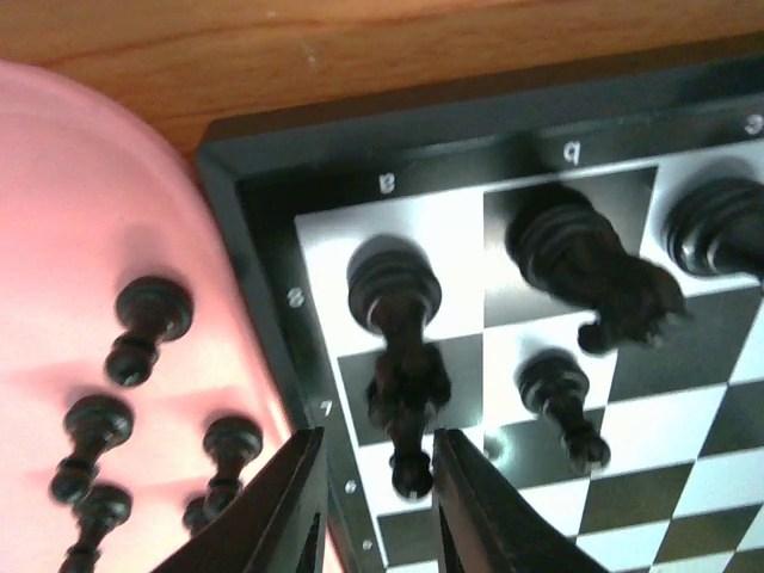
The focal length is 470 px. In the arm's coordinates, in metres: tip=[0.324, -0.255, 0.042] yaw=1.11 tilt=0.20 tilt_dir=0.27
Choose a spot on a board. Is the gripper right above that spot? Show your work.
Board: at (675, 501)
Spot straight below the gripper: (372, 404)
Gap right in the picture ≈ 0.096 m
Gap up in the picture ≈ -0.056 m
Picture right, in the arm's axes = (cos(yaw), sin(yaw)) = (cos(1.11), sin(1.11)) = (0.445, 0.896)
Picture up, in the arm's axes = (-sin(yaw), cos(yaw)) = (-0.896, 0.445)
Move = gap right × picture right + gap up × picture up = 0.096 × (0.445, 0.896) + (-0.056) × (-0.896, 0.445) = (0.093, 0.061) m
Target = tip + move = (0.324, -0.255) + (0.093, 0.061) = (0.417, -0.194) m
Length of the move = √(0.093² + 0.061²) = 0.111 m
Lined up (within 0.02 m)? 0.111 ≥ 0.02, so no
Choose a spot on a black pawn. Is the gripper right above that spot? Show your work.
Black pawn: at (155, 307)
Spot straight below the gripper: (372, 404)
Gap right in the picture ≈ -0.043 m
Gap up in the picture ≈ 0.026 m
Picture right, in the arm's axes = (cos(yaw), sin(yaw)) = (cos(1.11), sin(1.11)) = (0.445, 0.896)
Picture up, in the arm's axes = (-sin(yaw), cos(yaw)) = (-0.896, 0.445)
Move = gap right × picture right + gap up × picture up = -0.043 × (0.445, 0.896) + 0.026 × (-0.896, 0.445) = (-0.042, -0.027) m
Target = tip + move = (0.324, -0.255) + (-0.042, -0.027) = (0.282, -0.282) m
Length of the move = √((-0.042)² + (-0.027)²) = 0.050 m
Lined up (within 0.02 m)? 0.050 ≥ 0.02, so no
